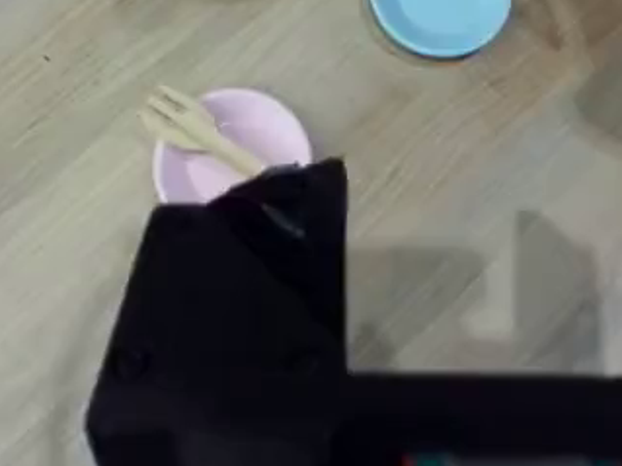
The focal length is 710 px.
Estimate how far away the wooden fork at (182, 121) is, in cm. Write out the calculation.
Real size: about 6.0 cm
Opposite edges: (143, 104), (248, 151)
Size in pixels = sqrt((248 - 143)^2 + (151 - 104)^2) = 115 px
Distance from the camera = focal length * real size / size in pixels = 710 * 6.0 / 115 = 37.0 cm
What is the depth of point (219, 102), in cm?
36.7
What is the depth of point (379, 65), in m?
0.389
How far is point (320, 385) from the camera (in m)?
0.126
